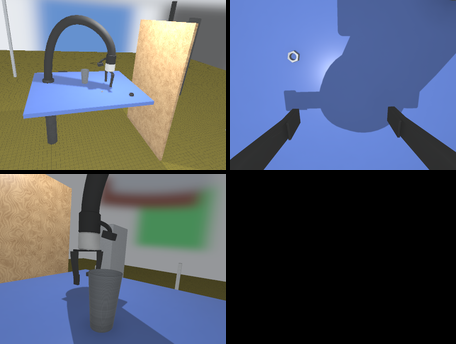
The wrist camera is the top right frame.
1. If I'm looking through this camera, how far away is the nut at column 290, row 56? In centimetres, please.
17.5 cm
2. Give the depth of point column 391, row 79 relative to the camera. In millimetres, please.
187 mm
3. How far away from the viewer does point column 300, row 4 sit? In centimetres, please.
16.5 cm
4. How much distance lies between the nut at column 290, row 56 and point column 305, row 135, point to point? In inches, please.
4.6 in
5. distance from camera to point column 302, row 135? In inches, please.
8.1 in
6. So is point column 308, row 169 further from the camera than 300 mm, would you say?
no
